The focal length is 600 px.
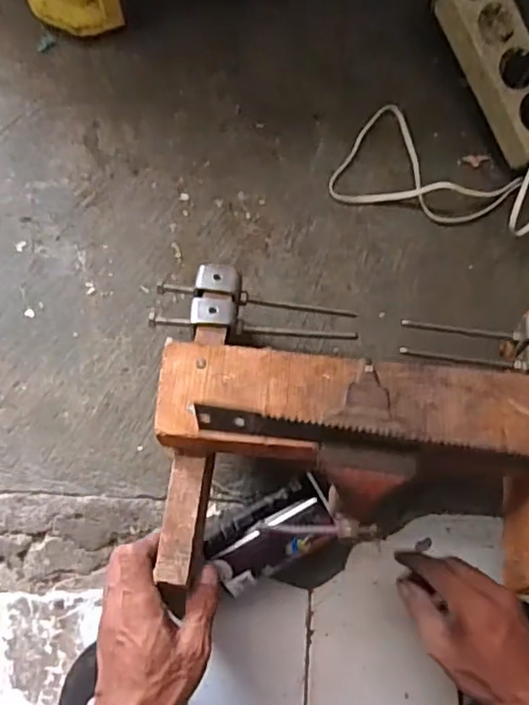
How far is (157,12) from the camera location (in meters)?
0.68

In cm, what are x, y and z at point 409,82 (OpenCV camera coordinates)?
(15.7, -28.4, 66.7)

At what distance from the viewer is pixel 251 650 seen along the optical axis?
544mm

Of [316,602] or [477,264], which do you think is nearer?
[316,602]

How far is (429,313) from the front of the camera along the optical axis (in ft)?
2.04

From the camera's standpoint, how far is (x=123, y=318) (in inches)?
24.79

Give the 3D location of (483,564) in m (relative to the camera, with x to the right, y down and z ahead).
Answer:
(0.219, 0.212, 0.559)

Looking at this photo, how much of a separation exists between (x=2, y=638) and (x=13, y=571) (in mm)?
61

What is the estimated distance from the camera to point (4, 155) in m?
0.67

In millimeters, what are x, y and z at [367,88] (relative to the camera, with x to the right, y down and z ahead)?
(112, -274, 665)

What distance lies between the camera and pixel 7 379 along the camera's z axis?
620mm

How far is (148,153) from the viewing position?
0.66m

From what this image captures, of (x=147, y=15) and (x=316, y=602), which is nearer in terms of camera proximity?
(x=316, y=602)

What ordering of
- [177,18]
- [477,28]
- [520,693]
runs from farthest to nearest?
[177,18], [477,28], [520,693]

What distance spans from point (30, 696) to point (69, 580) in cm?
10.8

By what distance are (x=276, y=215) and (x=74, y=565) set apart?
0.41m

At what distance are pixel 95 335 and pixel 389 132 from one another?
371mm

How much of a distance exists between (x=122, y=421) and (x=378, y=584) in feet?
0.99

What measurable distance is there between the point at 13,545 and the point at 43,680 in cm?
13.0

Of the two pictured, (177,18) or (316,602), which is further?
(177,18)

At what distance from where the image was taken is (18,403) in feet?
2.02

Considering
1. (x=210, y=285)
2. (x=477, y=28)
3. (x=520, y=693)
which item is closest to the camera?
(x=520, y=693)

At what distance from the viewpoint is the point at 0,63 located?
2.253 feet
